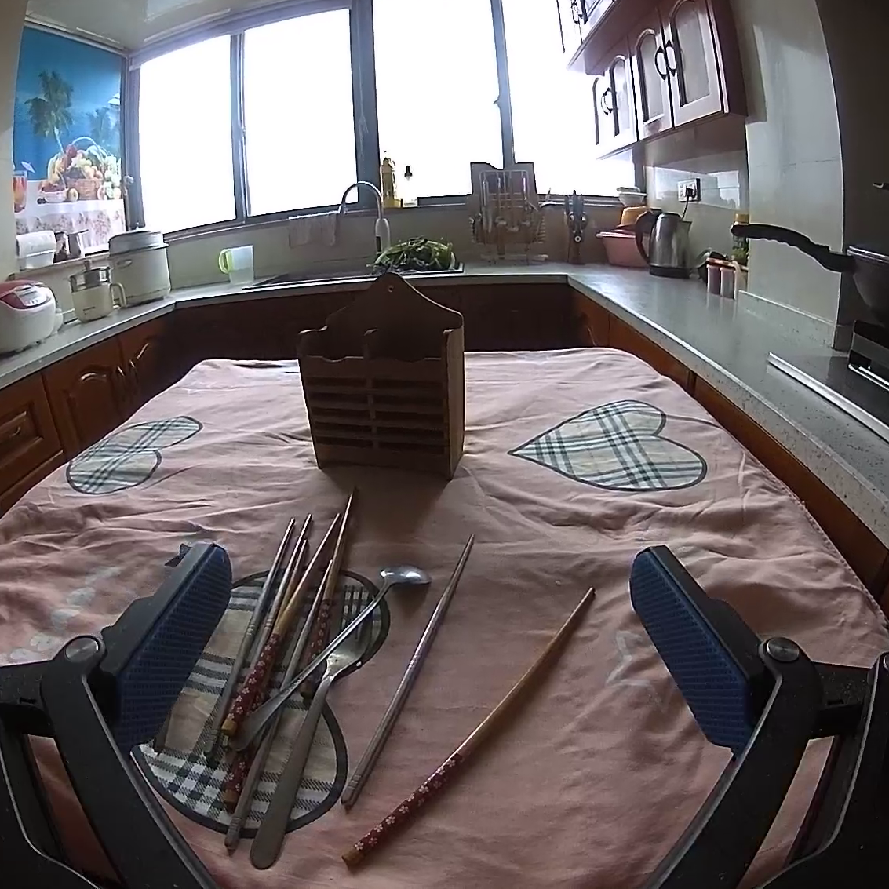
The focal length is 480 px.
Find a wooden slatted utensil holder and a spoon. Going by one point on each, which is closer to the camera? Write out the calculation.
Wooden slatted utensil holder: pixel (384, 394), depth ≈ 43.9 cm
Spoon: pixel (339, 645), depth ≈ 26.6 cm
Depths: 26.6 < 43.9
Answer: spoon
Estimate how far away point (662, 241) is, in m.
1.45
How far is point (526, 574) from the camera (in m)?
0.31
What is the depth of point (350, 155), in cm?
211.0
